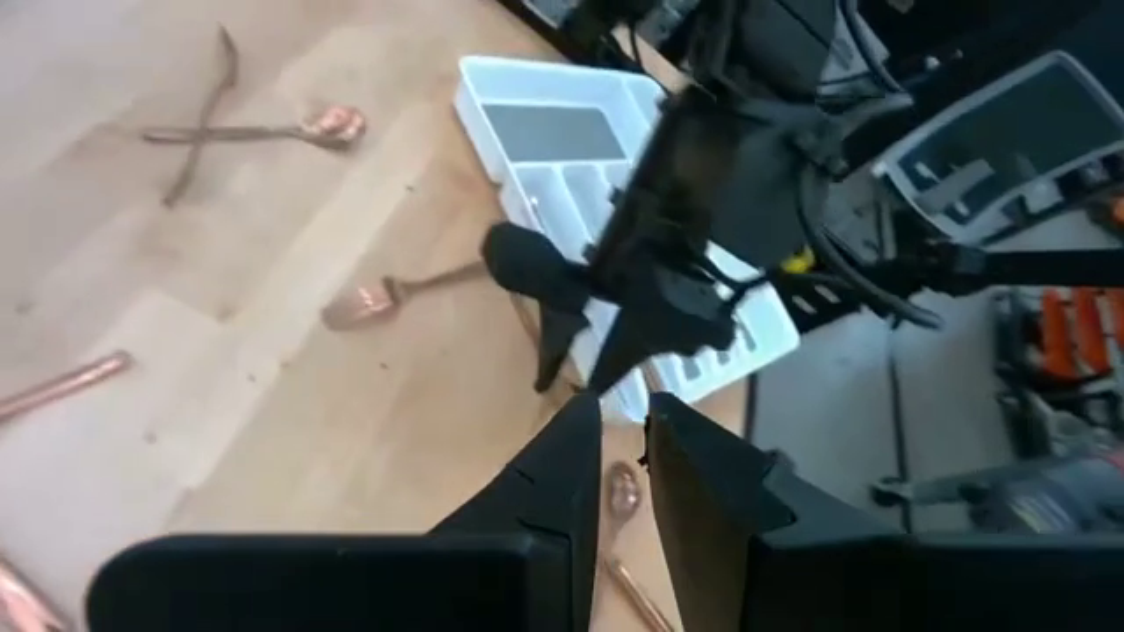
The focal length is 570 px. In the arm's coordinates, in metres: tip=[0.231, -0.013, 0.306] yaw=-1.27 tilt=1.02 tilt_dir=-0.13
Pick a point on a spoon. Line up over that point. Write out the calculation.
Spoon: at (622, 485)
Spot straight below the gripper: (289, 582)
Gap right in the image ≈ 0.250 m
Gap up in the image ≈ 0.092 m
Image right, in the arm's axes = (cos(yaw), sin(yaw)) = (cos(-1.27), sin(-1.27)) = (0.296, -0.955)
Image up, in the arm's axes = (-sin(yaw), cos(yaw)) = (0.955, 0.296)
Move = gap right × image right + gap up × image up = 0.250 × (0.296, -0.955) + 0.092 × (0.955, 0.296) = (0.162, -0.212) m
Target = tip + move = (0.231, -0.013) + (0.162, -0.212) = (0.393, -0.225) m
Distance to move = √(0.162² + (-0.212)²) = 0.267 m
Already lined up (within 0.02 m)? 0.267 ≥ 0.02, so no
